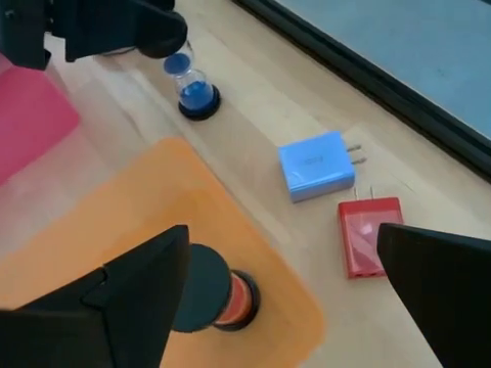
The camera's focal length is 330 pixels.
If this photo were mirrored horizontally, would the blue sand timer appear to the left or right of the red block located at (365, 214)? right
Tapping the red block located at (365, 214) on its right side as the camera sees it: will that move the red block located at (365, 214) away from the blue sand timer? no
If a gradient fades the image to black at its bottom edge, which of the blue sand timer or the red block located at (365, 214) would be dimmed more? the red block
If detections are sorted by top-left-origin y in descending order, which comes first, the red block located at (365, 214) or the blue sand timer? the red block
